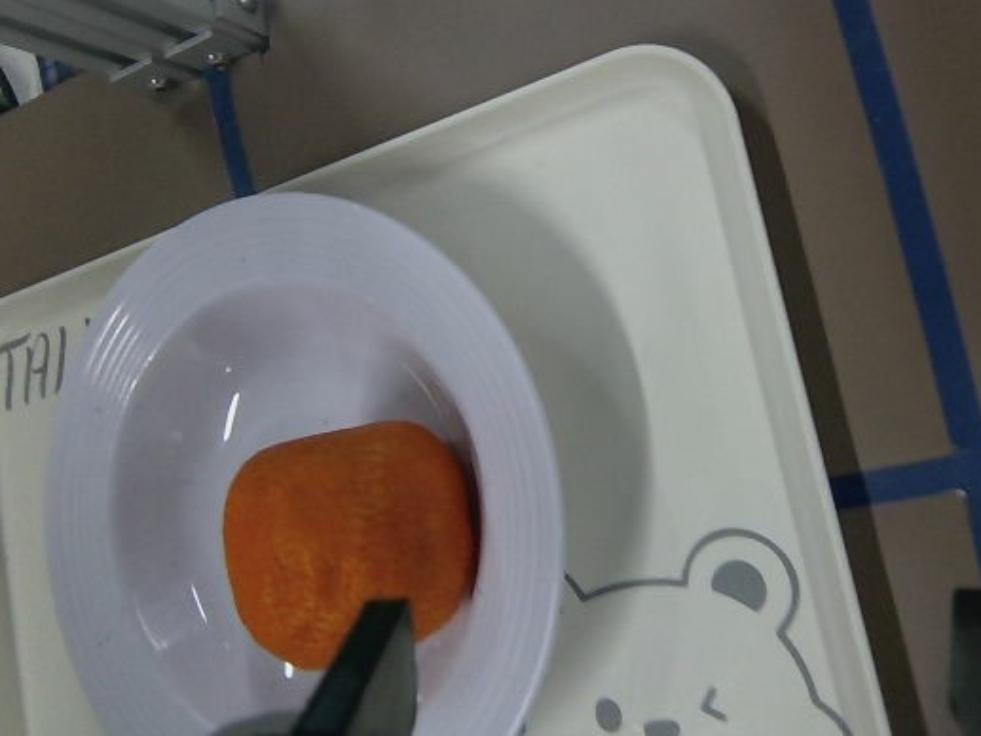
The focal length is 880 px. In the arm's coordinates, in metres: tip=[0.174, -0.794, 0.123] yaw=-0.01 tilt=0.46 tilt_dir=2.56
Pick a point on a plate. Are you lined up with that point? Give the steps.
Plate: at (285, 315)
Where the gripper would land: (797, 533)
Offset right in the picture ≈ -0.174 m
Offset up in the picture ≈ 0.073 m
Picture right, in the arm's axes = (cos(yaw), sin(yaw)) = (cos(-0.01), sin(-0.01)) = (1.000, -0.010)
Picture up, in the arm's axes = (-sin(yaw), cos(yaw)) = (0.010, 1.000)
Move = offset right × picture right + offset up × picture up = -0.174 × (1.000, -0.010) + 0.073 × (0.010, 1.000) = (-0.173, 0.075) m
Goal = tip + move = (0.174, -0.794) + (-0.173, 0.075) = (0.001, -0.719) m
Length of the move = √((-0.173)² + 0.075²) = 0.189 m
Lined up (within 0.02 m)? 0.189 ≥ 0.02, so no
